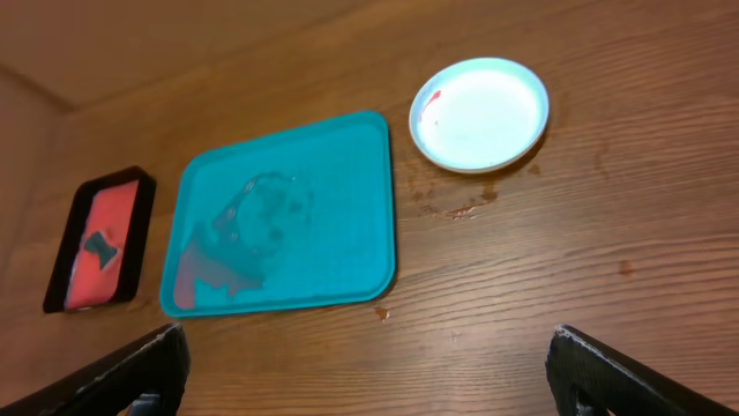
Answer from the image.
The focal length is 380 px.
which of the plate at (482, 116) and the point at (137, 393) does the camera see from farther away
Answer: the plate at (482, 116)
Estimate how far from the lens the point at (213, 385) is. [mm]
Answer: 538 mm
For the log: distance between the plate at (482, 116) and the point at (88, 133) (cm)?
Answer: 95.4 cm
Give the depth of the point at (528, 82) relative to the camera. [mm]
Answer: 509 mm
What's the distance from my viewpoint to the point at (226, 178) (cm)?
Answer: 68.4 cm
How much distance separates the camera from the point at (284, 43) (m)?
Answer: 0.777 m
